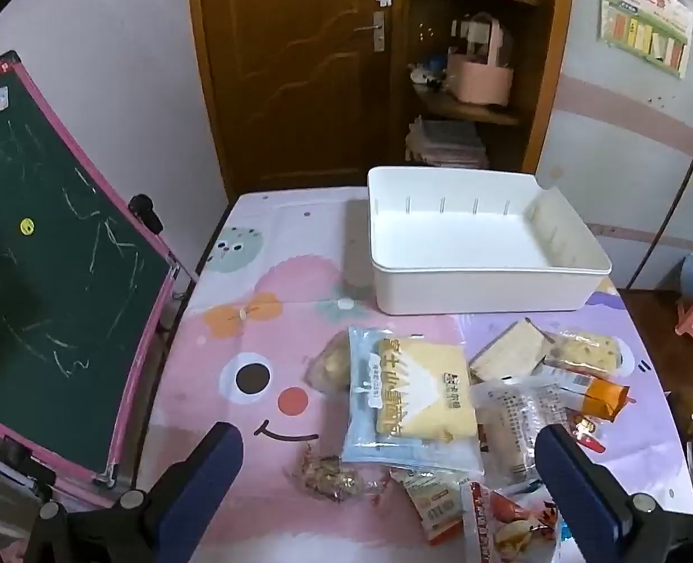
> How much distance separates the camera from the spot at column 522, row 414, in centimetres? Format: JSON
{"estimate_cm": 26.5}
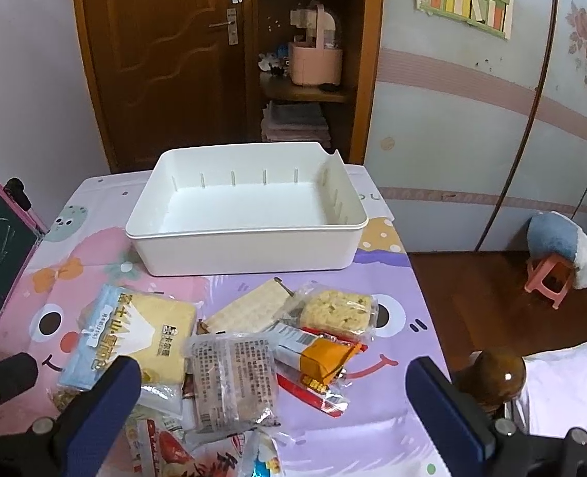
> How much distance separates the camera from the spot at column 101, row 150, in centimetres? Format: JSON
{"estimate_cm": 152.5}
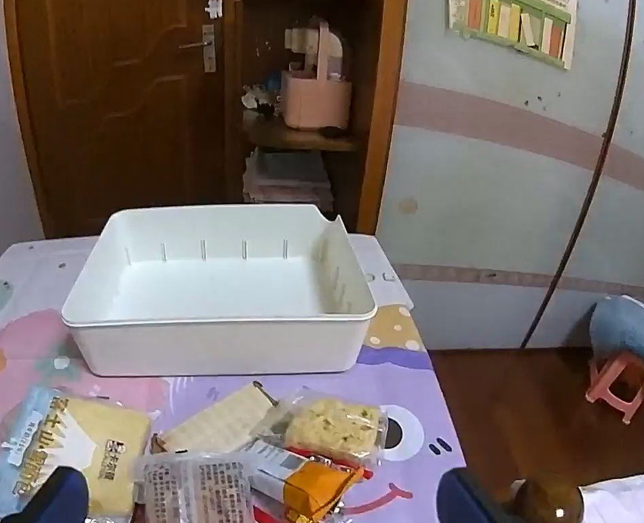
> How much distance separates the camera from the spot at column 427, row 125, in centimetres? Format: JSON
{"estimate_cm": 101.7}
